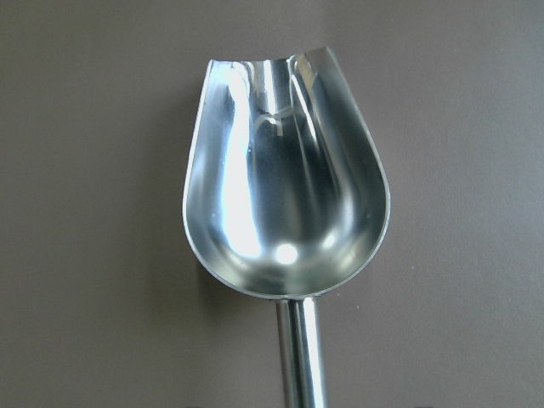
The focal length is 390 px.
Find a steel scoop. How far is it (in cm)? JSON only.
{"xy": [286, 195], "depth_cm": 20.4}
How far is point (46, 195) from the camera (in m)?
0.237
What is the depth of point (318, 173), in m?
0.205
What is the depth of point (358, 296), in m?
0.215
